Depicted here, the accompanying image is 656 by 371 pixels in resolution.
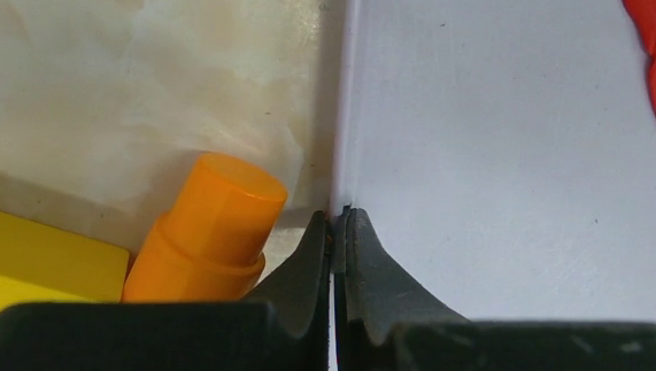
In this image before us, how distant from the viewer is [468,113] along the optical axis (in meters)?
0.149

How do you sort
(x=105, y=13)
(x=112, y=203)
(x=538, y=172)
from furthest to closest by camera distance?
1. (x=538, y=172)
2. (x=112, y=203)
3. (x=105, y=13)

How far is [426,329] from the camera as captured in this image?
35 mm

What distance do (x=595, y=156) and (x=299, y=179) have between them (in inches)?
4.03

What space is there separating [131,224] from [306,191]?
0.050 metres

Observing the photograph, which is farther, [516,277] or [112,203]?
[516,277]

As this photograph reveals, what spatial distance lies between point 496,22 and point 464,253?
0.078 metres

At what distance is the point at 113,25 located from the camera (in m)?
0.120

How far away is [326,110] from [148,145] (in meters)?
0.049

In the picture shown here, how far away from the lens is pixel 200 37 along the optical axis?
12.5 centimetres

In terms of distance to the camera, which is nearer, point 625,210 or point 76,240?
point 76,240

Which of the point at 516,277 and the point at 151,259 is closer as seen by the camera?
the point at 151,259

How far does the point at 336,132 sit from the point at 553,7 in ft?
0.241

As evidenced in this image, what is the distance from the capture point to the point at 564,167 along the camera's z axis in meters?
0.166

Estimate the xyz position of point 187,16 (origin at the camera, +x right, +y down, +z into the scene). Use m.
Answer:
(-0.035, -0.042, 0.122)

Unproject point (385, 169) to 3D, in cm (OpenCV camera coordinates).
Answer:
(1.8, -0.5, 15.1)

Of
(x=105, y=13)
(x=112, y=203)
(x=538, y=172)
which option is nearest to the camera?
(x=105, y=13)

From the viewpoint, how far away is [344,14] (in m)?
0.129

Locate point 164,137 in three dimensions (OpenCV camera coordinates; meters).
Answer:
(-0.044, -0.013, 0.134)

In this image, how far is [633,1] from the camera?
0.144 meters

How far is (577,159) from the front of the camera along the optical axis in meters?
0.165

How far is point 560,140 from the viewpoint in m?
0.161
